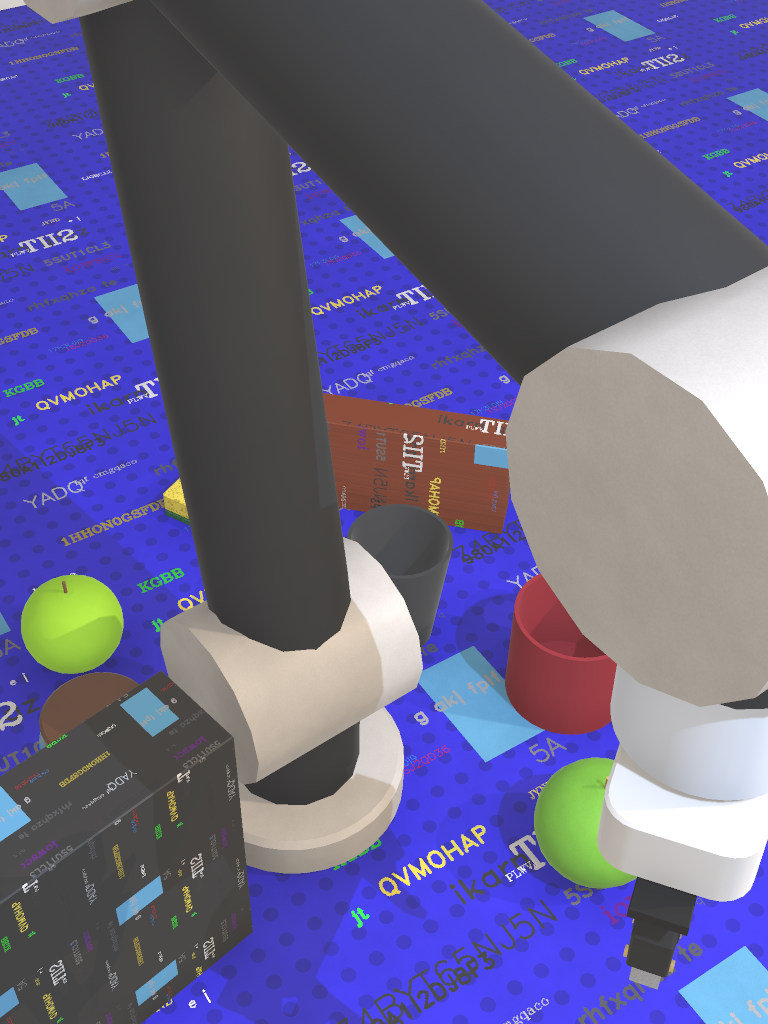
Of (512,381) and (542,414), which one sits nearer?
(542,414)

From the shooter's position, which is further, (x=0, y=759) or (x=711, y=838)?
(x=0, y=759)

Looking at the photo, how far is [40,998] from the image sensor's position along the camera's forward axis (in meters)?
0.667

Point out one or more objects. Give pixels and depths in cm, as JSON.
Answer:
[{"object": "box", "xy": [419, 460], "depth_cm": 103.2}]

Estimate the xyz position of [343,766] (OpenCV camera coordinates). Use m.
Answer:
(-0.026, 0.162, 0.831)

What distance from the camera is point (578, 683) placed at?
882 mm

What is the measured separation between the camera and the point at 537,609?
0.946 m

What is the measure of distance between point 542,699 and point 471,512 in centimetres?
20.5

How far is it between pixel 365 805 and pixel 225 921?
11.6 centimetres

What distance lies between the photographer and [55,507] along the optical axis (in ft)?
3.546

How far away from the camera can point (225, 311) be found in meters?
0.619

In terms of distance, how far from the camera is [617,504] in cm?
36.6

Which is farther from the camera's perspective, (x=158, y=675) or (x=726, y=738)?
(x=158, y=675)

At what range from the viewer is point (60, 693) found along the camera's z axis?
798 millimetres

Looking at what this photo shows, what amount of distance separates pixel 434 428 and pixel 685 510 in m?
0.683

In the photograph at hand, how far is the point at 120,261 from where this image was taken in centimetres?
135.3

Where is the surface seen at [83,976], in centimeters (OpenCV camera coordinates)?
(-15.8, 24.4, 68.6)

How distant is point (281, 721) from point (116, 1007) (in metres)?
0.183
